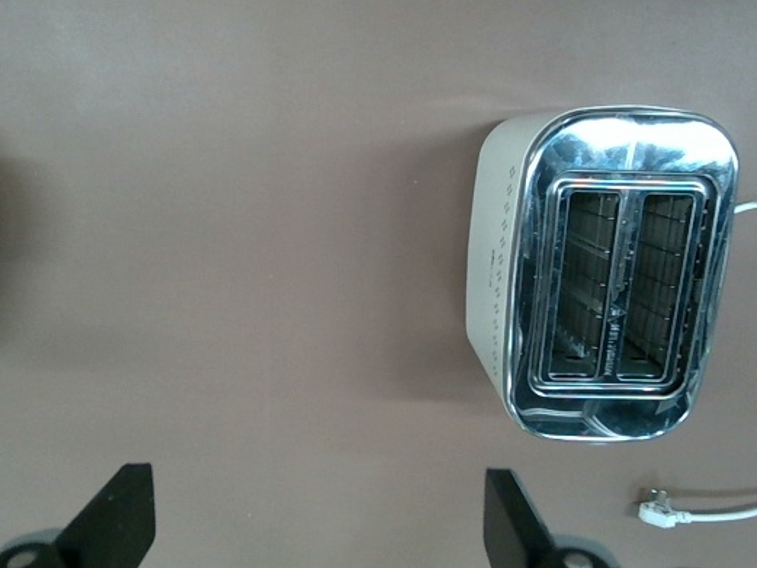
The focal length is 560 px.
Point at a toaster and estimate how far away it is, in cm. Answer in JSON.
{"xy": [600, 215], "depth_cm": 40.1}
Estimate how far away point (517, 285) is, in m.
0.401
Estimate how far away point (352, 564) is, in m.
0.665
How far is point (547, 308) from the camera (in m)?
0.404
